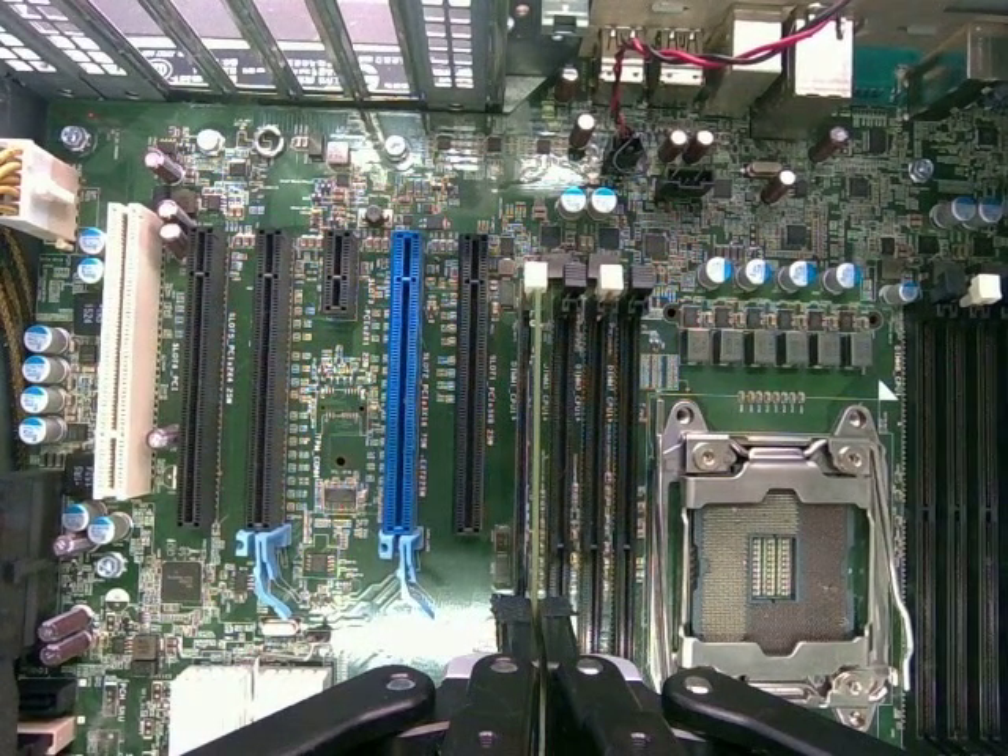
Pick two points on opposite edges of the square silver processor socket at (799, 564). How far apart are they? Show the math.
Real size ~ 7.6 cm
Endpoints: (655, 561), (891, 567)
Size in pixels = sqrt((891 - 655)**2 + (567 - 561)**2) = 236 px
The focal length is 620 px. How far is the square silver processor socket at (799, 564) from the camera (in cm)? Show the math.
Distance from the camera = focal length * real size / size in pixels = 620 * 7.6 / 236 = 20.0 cm
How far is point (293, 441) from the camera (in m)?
0.194
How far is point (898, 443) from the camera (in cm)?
20.0
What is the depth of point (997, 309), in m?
0.191
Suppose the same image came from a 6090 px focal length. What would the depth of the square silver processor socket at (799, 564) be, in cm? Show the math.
Distance from the camera = focal length * real size / size in pixels = 6090 * 7.6 / 236 = 196.1 cm
